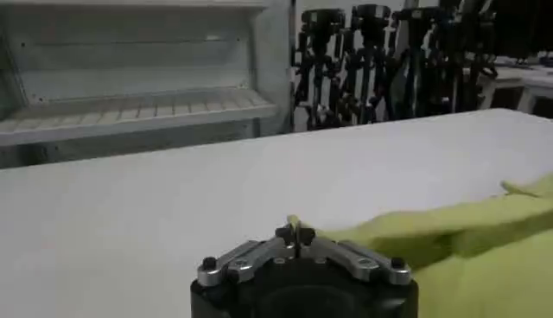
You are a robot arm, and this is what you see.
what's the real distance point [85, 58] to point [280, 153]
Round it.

1.03 meters.

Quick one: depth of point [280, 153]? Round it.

0.51 meters.

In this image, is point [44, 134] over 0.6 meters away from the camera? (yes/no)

Yes.

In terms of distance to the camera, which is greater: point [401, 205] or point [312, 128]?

Point [312, 128].

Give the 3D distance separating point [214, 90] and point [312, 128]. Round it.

0.46 meters.

